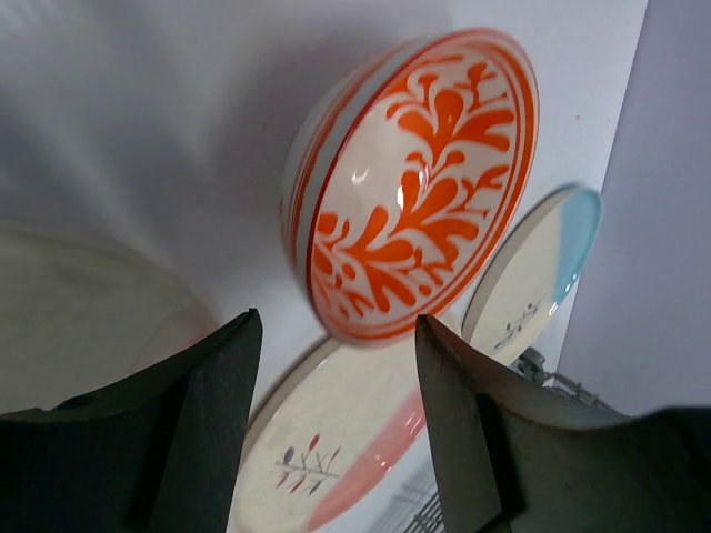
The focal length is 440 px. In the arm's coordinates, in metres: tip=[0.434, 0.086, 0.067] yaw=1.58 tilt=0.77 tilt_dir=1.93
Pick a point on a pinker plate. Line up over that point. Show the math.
Pinker plate: at (334, 428)
Where the gripper would land: (334, 319)
Gap right in the image ≈ 0.036 m
Gap up in the image ≈ -0.157 m
Image right, in the arm's axes = (cos(yaw), sin(yaw)) = (cos(1.58), sin(1.58)) = (-0.009, 1.000)
Image up, in the arm's axes = (-sin(yaw), cos(yaw)) = (-1.000, -0.009)
Move = gap right × image right + gap up × image up = 0.036 × (-0.009, 1.000) + (-0.157) × (-1.000, -0.009) = (0.157, 0.037) m
Target = tip + move = (0.434, 0.086) + (0.157, 0.037) = (0.591, 0.123) m
Distance to move = √(0.157² + 0.037²) = 0.161 m
Lined up before the move (within 0.02 m)? 0.161 ≥ 0.02, so no
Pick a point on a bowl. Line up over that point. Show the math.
Bowl: at (408, 163)
Where the gripper would land: (334, 319)
Gap right in the image ≈ 0.070 m
Gap up in the image ≈ 0.026 m
Image right, in the arm's axes = (cos(yaw), sin(yaw)) = (cos(1.58), sin(1.58)) = (-0.009, 1.000)
Image up, in the arm's axes = (-sin(yaw), cos(yaw)) = (-1.000, -0.009)
Move = gap right × image right + gap up × image up = 0.070 × (-0.009, 1.000) + 0.026 × (-1.000, -0.009) = (-0.027, 0.070) m
Target = tip + move = (0.434, 0.086) + (-0.027, 0.070) = (0.407, 0.156) m
Distance to move = √((-0.027)² + 0.070²) = 0.075 m
Lined up before the move (within 0.02 m)? 0.075 ≥ 0.02, so no
